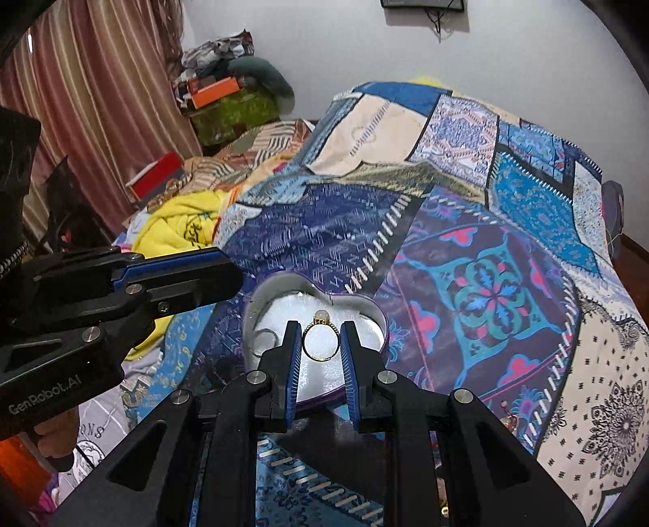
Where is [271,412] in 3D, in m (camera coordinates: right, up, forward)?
(-0.013, -0.044, 0.066)

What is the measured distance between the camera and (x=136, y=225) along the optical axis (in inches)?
26.69

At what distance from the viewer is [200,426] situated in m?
0.06

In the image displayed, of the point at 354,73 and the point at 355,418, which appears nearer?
the point at 355,418

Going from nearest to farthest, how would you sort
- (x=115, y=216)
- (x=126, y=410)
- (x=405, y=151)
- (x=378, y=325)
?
(x=378, y=325) < (x=126, y=410) < (x=405, y=151) < (x=115, y=216)

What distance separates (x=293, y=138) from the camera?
871 millimetres

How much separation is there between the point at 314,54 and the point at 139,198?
124.4cm

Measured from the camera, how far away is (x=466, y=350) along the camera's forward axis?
0.514 feet

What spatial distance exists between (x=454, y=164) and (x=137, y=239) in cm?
66.6

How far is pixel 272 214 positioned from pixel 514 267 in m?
0.29

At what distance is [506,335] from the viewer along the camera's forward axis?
14.8cm

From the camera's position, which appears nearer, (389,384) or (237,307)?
(389,384)

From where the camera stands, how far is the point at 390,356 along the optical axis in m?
0.17

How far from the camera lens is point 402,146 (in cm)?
45.9

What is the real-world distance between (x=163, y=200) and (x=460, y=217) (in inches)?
34.64

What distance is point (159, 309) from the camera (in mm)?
79

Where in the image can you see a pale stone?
[322, 315]

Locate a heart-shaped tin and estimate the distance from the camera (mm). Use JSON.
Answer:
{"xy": [259, 298], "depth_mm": 181}

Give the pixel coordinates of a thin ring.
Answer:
[264,340]

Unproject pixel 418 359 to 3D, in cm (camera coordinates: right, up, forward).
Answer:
(7.5, -6.7, 16.5)
